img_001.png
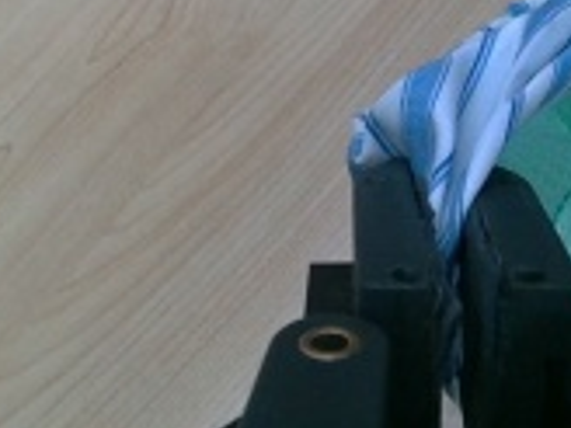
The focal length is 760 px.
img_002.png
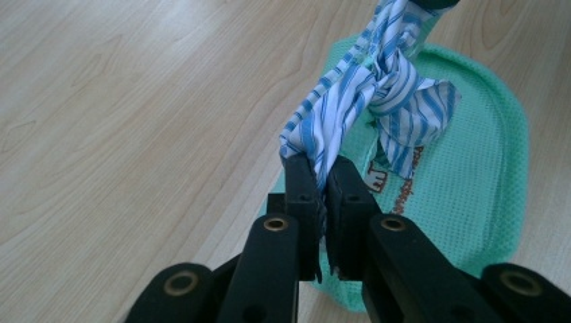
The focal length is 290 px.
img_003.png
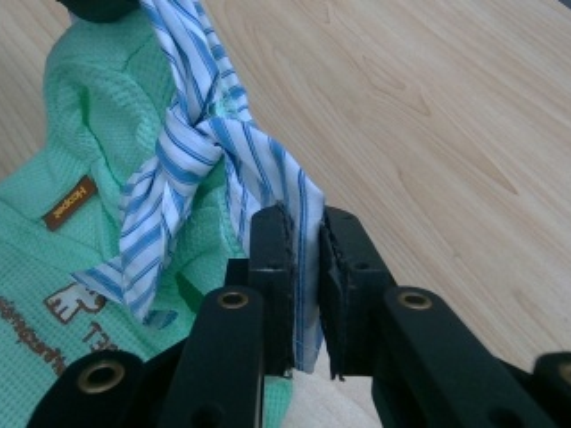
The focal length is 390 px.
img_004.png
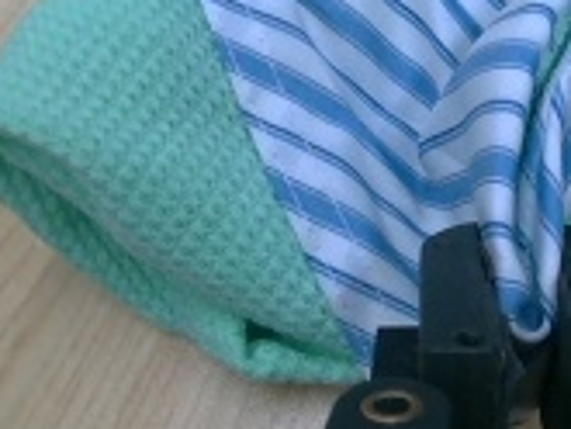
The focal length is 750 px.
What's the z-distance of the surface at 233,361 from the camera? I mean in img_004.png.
The camera is 12.2 centimetres from the surface at 233,361.
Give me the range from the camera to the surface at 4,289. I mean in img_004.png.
Its depth is about 14.3 centimetres.
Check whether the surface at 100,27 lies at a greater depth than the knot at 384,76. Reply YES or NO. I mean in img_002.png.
YES
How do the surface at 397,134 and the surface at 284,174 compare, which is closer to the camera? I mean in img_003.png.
The surface at 284,174 sits closer.
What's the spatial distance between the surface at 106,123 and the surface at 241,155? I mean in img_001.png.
4.8 centimetres
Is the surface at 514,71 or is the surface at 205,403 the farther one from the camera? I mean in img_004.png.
The surface at 205,403 sits farther back.
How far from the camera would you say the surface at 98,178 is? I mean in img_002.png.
Roughly 20.3 centimetres from the viewpoint.
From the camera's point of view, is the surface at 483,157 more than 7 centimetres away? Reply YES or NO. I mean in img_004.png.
YES
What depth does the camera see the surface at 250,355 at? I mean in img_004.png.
It's 12.2 centimetres away.
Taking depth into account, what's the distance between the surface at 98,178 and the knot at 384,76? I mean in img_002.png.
I get 19.8 centimetres.
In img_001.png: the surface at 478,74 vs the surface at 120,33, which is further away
That would be the surface at 120,33.
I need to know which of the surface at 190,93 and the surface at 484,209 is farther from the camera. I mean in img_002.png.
I think the surface at 190,93.
